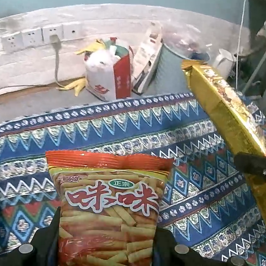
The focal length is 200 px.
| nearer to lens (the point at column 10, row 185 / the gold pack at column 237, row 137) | gold pack at column 237, row 137 |
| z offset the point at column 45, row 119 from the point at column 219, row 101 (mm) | 121 |
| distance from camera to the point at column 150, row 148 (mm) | 334 |
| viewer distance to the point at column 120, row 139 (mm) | 328 |
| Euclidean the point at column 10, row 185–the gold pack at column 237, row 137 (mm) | 283 |
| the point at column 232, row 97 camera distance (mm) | 175 |
